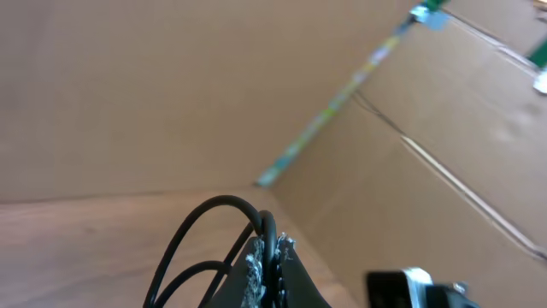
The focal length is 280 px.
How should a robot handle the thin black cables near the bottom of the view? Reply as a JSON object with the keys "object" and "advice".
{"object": "black cables", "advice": "Grip them gently and avoid pulling hard or bending them sharply."}
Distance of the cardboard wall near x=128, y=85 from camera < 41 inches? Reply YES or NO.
YES.
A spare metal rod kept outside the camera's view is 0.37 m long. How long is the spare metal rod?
The spare metal rod is 0.37 m long.
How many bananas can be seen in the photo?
None
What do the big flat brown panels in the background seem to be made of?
Probably cardboard
